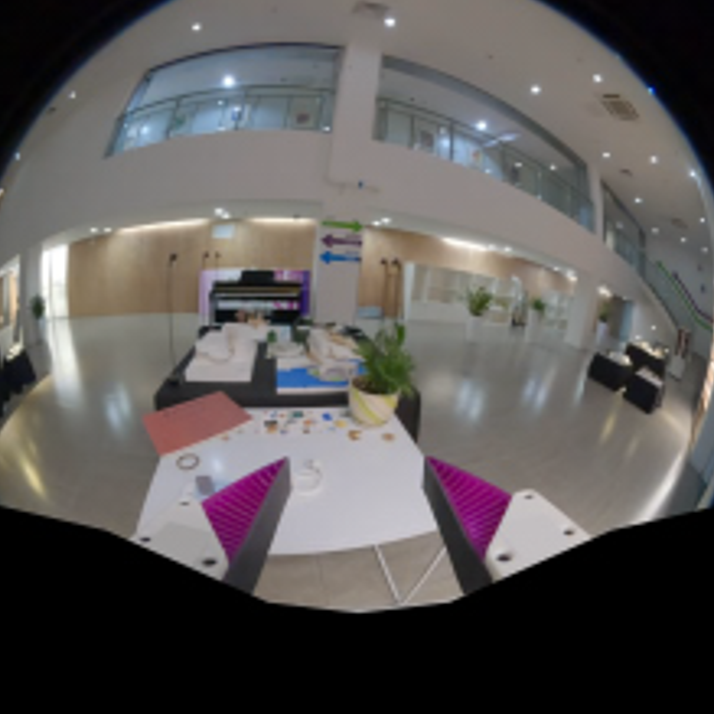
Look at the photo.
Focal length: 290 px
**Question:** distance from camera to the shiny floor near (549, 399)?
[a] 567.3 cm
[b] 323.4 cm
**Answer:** [b] 323.4 cm

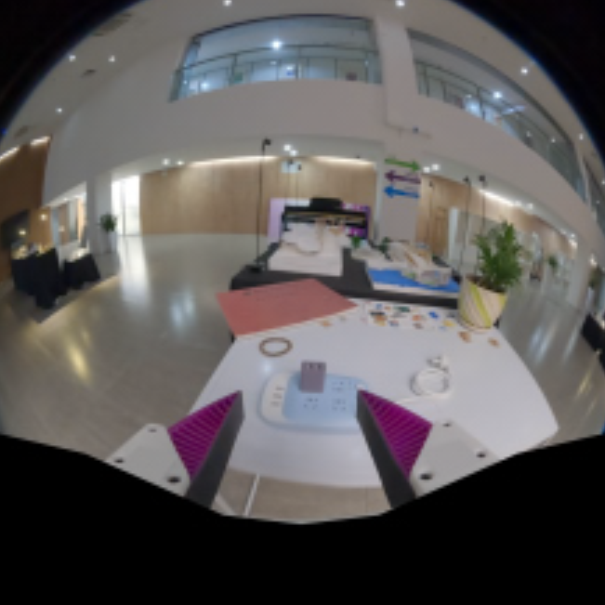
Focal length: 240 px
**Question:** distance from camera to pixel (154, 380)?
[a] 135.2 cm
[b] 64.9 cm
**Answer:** [a] 135.2 cm

